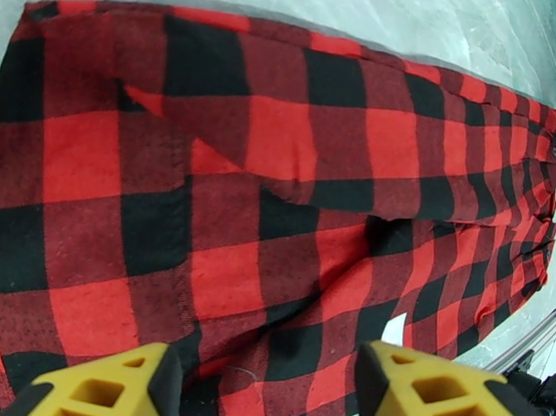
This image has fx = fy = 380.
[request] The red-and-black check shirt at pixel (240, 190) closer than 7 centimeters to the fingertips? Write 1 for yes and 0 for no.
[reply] 0
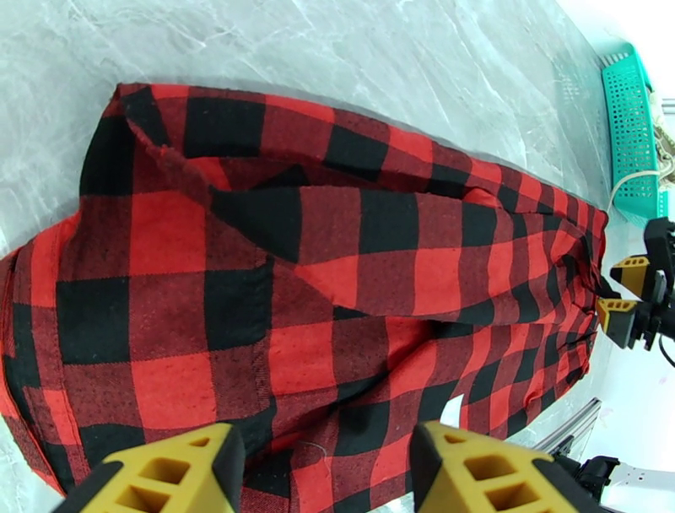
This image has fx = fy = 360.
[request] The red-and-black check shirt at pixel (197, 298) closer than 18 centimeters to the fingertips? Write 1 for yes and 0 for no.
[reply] 1
